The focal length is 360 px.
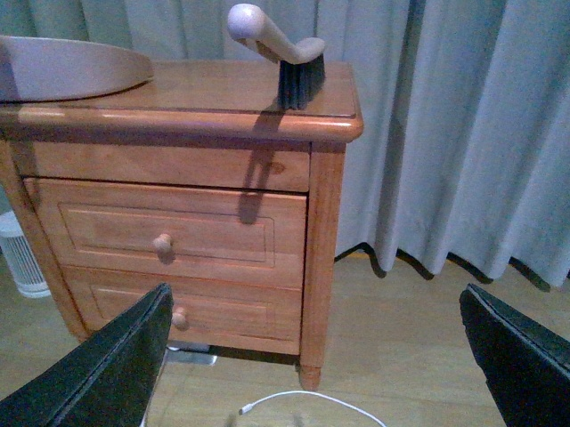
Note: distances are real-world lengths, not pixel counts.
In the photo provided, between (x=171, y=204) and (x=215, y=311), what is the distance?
0.198 m

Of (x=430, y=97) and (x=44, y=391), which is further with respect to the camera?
(x=430, y=97)

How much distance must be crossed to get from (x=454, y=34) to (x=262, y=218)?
0.515m

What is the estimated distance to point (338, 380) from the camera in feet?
2.235

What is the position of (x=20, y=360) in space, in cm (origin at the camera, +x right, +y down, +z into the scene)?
(-54.5, 29.5, 72.2)

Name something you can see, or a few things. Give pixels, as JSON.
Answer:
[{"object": "white cable", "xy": [304, 392]}]

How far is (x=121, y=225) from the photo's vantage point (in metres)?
0.479

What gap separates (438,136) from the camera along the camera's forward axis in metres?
0.748

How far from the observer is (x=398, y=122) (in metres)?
0.736

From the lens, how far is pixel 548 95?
2.177 ft

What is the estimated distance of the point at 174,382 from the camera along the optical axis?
0.667 m

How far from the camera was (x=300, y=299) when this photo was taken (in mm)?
514

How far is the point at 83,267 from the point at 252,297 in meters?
0.263

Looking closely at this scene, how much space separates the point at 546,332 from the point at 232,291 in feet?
1.541

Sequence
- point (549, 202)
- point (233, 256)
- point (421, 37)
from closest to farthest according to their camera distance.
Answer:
point (233, 256)
point (421, 37)
point (549, 202)

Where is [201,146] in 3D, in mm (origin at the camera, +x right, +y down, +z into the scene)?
(-92, -79, 394)

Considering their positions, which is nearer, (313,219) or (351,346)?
(313,219)

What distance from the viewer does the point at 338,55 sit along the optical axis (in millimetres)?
701
